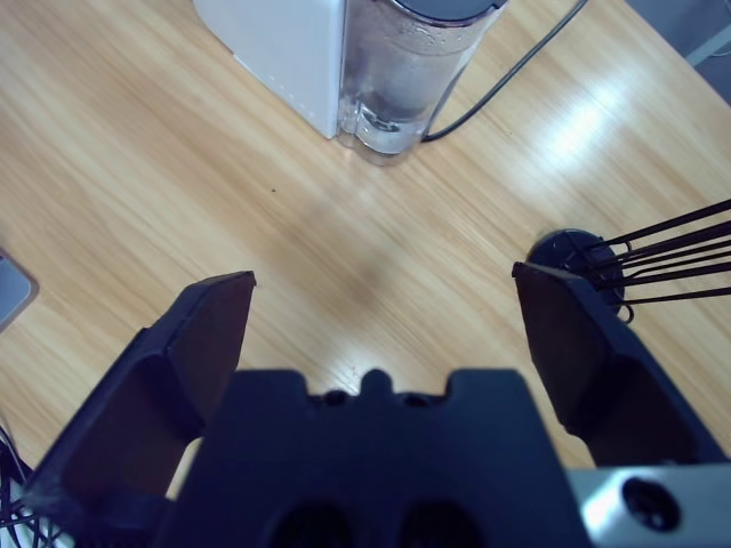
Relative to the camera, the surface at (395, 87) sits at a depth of 234 mm.
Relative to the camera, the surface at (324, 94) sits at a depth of 273 mm.
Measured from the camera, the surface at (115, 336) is 283 mm away.
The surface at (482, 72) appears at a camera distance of 371 mm.
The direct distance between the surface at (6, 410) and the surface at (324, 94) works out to 365 mm.
